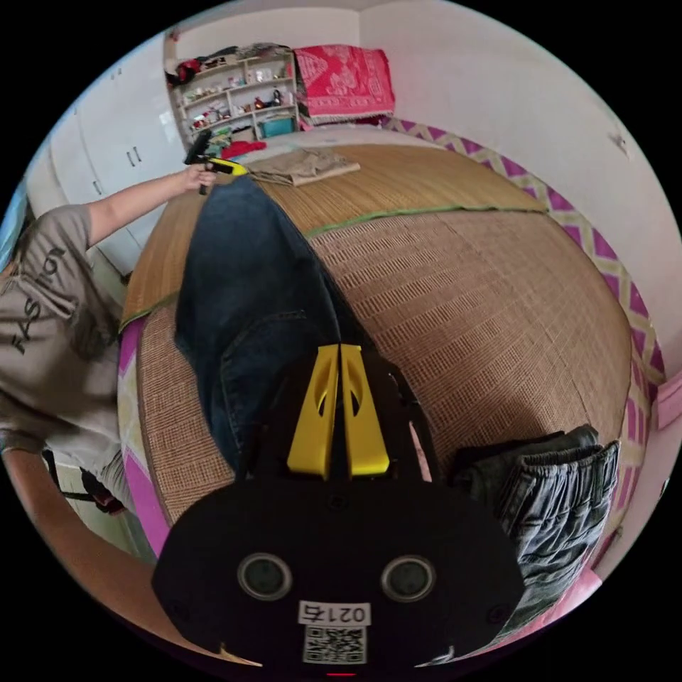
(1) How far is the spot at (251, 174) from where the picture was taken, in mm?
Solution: Roughly 556 millimeters.
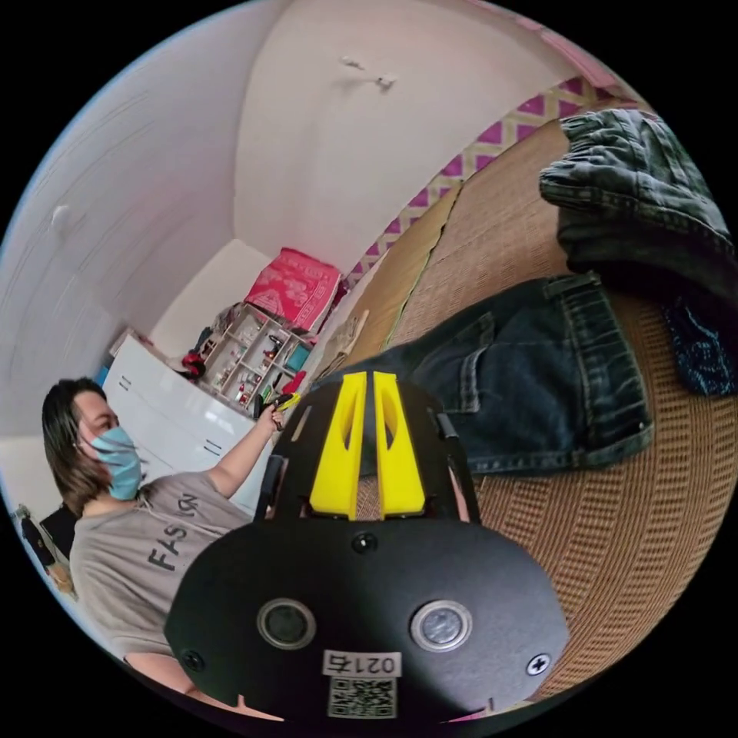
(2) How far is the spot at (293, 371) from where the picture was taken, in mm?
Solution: Roughly 2521 millimeters.
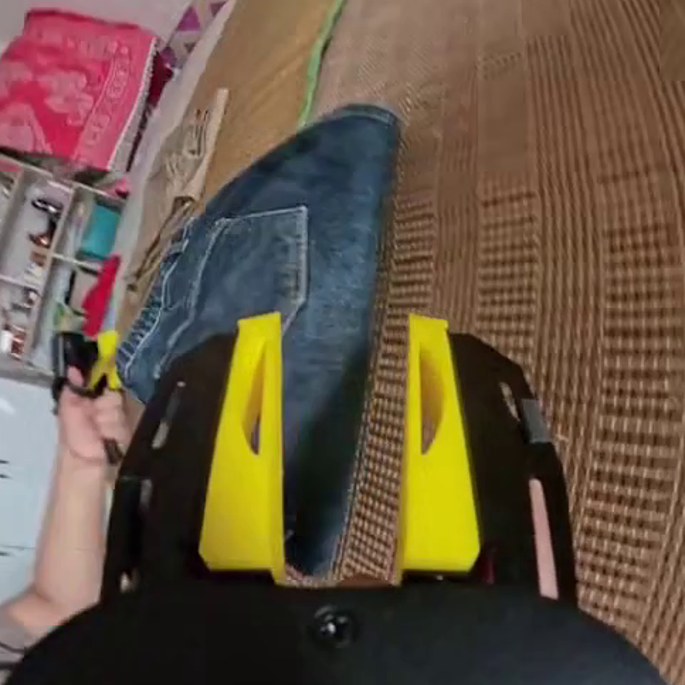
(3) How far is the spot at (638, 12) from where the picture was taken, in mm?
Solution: Roughly 129 millimeters.
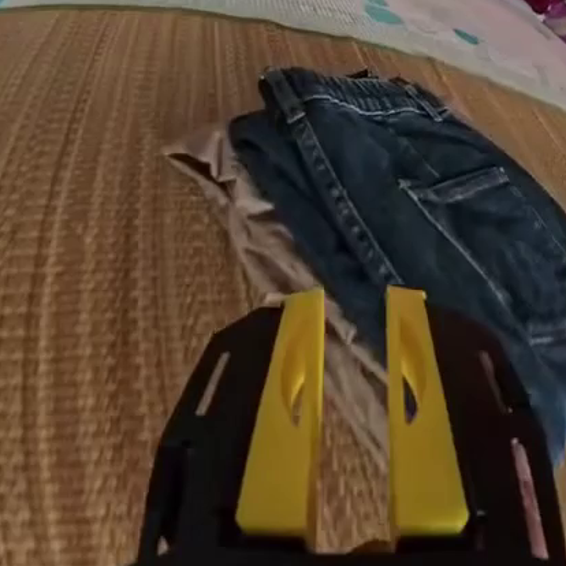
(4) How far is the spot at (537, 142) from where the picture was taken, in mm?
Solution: Roughly 556 millimeters.
